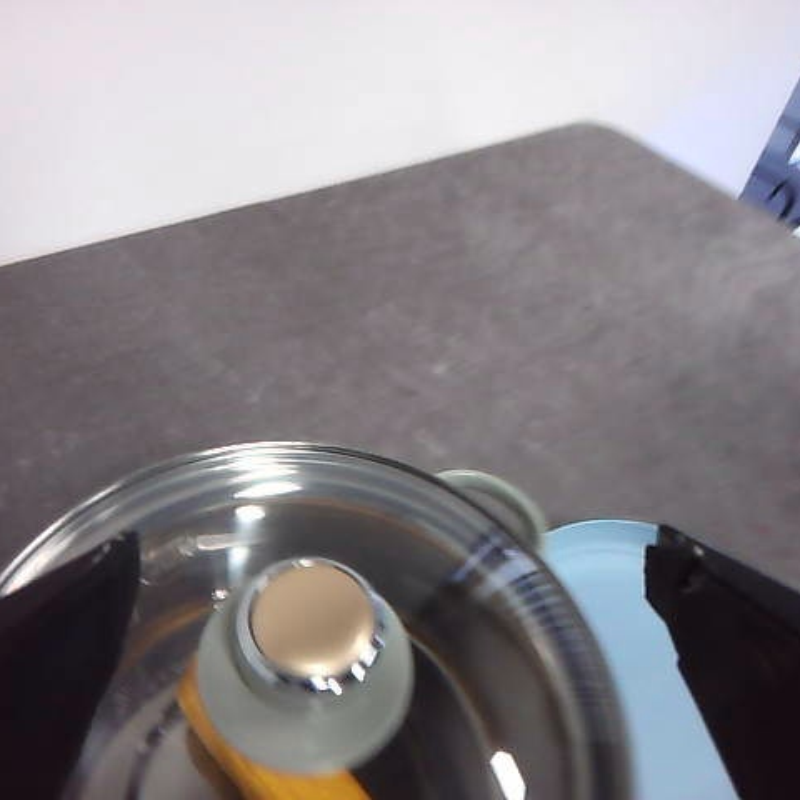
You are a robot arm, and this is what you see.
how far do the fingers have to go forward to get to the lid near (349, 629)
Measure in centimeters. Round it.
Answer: 8
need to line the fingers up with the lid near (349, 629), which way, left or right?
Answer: left
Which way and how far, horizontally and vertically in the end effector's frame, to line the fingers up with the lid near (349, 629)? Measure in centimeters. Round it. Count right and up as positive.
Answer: (-2, -8)
